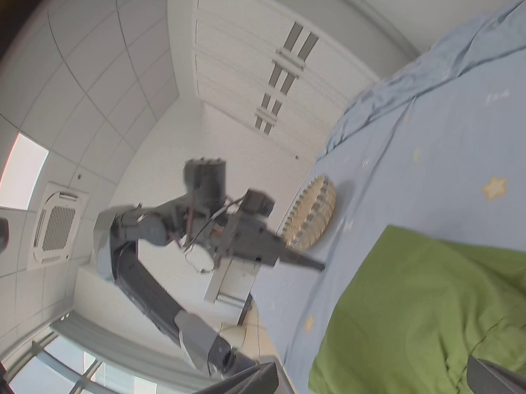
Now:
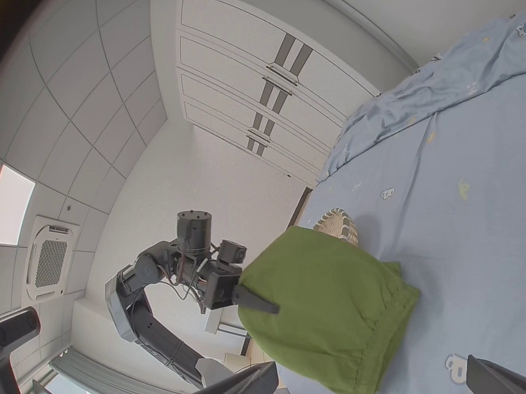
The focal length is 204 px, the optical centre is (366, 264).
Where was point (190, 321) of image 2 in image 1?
[189, 290]
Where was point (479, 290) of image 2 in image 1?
[409, 224]
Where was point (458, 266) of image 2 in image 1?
[399, 209]
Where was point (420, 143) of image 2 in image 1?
[397, 121]
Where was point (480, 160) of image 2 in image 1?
[434, 131]
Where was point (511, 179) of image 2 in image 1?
[451, 142]
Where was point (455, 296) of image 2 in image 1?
hidden
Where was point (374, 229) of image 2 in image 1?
[349, 192]
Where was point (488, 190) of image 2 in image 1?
[433, 152]
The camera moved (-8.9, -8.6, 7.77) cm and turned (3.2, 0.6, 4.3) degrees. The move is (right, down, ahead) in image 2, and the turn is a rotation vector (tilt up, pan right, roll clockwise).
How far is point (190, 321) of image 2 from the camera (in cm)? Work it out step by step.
Same point in image 1: (189, 290)
Lens distortion: too large to triangulate
Estimated depth: about 247.9 cm
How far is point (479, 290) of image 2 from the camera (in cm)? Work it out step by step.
Same point in image 1: (409, 224)
Lens distortion: too large to triangulate
Estimated depth: about 25.1 cm
